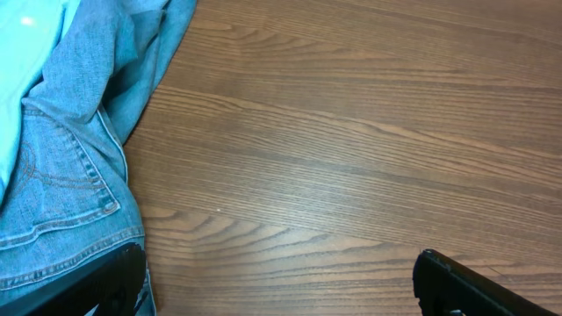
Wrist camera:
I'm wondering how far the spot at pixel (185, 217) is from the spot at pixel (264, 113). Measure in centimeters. 16.7 cm
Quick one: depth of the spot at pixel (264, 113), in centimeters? 39.0 cm
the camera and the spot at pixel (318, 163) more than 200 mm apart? Yes
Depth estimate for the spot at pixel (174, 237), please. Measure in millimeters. 327 mm
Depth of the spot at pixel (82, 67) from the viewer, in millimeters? 286 mm
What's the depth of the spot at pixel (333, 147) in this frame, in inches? 15.2 in
